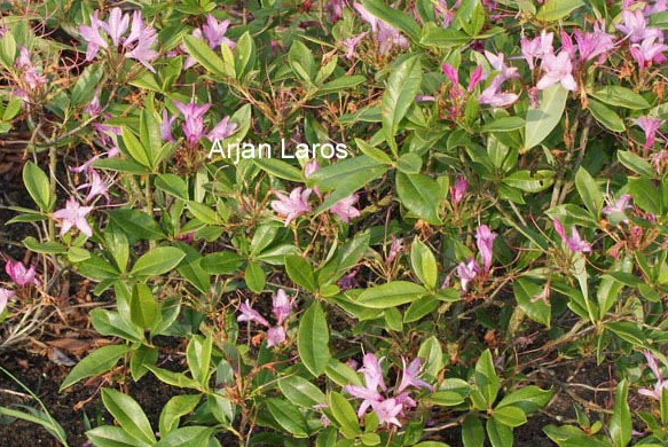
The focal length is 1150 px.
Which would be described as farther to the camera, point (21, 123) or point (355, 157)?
point (21, 123)

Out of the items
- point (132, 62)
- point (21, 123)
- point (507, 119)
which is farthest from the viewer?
point (21, 123)

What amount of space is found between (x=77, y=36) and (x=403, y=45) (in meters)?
0.60

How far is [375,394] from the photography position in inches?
72.4

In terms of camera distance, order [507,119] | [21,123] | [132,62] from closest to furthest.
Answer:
[507,119], [132,62], [21,123]

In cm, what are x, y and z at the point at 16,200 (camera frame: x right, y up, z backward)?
(-86, 6, -307)

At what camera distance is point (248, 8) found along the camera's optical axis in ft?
7.12

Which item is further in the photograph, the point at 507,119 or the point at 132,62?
the point at 132,62

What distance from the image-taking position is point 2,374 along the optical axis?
263 centimetres

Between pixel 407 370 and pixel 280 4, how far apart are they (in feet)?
2.34

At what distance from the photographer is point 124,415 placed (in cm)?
195

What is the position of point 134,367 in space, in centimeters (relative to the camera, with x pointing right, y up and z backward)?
(-32, -23, -187)

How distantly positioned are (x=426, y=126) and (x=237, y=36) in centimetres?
43

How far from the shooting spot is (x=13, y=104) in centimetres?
184

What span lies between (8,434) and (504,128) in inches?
54.2

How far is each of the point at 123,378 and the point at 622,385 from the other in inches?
35.2

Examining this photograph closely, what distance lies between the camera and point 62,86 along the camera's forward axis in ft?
6.32

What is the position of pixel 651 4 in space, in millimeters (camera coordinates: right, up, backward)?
(522, 361, -1898)

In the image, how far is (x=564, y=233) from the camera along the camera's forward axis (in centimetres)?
188

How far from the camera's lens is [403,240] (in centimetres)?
211

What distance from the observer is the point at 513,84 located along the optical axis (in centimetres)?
178

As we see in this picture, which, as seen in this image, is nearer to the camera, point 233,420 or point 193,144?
point 193,144

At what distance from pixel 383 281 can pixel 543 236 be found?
18.3 inches
